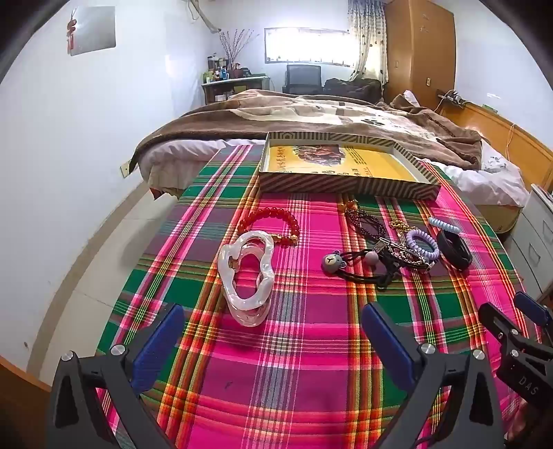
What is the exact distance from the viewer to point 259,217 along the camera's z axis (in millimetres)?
279

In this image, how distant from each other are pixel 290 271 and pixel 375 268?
0.309ft

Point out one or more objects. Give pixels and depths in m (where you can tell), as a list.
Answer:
- plaid cloth (293, 362): 0.149 m
- bear hair tie (333, 263)
- dark bead strand (363, 220)
- red bead bracelet (272, 220)
- white wall (69, 155)

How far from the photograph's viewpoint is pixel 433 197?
0.994 feet

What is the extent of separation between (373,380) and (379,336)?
86 mm

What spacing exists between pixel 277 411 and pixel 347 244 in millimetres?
192

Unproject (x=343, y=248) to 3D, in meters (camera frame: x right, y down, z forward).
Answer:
(0.080, 0.008, 0.237)

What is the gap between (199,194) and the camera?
33.2 centimetres

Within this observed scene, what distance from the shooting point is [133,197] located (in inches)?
50.07

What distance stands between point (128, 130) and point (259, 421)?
5.518 feet

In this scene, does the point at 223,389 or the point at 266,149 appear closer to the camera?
the point at 223,389

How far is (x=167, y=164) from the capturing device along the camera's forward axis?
63.9 cm

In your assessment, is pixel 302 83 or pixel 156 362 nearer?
pixel 156 362

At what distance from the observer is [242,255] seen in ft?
0.70

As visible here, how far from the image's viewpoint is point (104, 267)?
885mm

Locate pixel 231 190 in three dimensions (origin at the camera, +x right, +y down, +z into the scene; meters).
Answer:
(-0.070, -0.084, 0.336)

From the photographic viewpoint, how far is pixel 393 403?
0.11 metres

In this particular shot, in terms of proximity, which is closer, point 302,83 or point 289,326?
point 289,326
